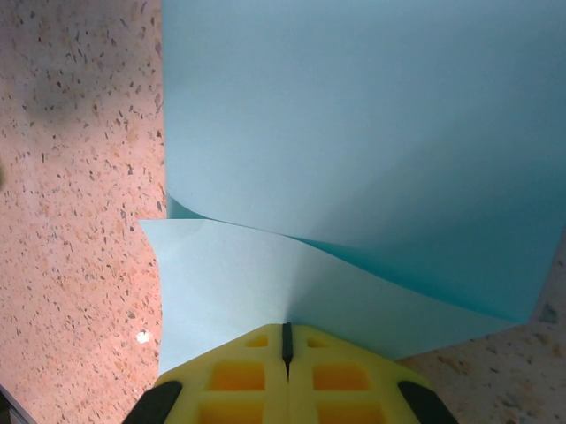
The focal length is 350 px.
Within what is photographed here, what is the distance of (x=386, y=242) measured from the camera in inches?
2.93

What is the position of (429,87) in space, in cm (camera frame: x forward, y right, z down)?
(6.4, 2.7, -2.4)

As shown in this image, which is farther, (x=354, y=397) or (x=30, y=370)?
(x=30, y=370)

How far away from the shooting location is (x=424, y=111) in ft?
0.213

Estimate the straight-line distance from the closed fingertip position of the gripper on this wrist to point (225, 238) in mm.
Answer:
34

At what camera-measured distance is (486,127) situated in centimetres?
6.0

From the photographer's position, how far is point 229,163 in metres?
0.092

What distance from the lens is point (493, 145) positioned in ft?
0.197

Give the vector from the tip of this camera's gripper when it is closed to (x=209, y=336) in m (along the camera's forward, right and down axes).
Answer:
(0.019, -0.026, 0.005)

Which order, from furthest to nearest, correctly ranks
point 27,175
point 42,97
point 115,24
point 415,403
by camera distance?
point 27,175, point 42,97, point 115,24, point 415,403

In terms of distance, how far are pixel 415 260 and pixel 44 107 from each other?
0.484 feet

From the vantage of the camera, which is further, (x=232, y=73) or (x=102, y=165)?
(x=102, y=165)

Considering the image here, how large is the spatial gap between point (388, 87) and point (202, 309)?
3.33 inches

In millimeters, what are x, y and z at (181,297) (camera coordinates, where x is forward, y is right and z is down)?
(115, -34, 27)

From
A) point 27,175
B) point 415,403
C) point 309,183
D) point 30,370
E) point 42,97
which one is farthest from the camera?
point 30,370

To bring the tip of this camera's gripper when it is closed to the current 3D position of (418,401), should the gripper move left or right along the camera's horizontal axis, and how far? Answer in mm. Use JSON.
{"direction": "right", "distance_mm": 21}

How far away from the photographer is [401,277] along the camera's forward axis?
74 mm

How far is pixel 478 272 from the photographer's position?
0.216 feet

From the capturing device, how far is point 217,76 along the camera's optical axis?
0.088 meters

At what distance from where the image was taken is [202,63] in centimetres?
9.0

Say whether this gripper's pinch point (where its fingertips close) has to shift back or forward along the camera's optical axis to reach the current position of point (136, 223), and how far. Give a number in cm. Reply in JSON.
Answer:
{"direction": "forward", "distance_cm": 2.8}

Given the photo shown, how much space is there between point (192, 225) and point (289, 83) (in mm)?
52

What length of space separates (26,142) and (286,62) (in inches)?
5.31

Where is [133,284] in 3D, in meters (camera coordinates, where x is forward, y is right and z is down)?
(0.130, -0.057, 0.026)

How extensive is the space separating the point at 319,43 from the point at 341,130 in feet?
0.061

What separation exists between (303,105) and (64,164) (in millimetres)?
110
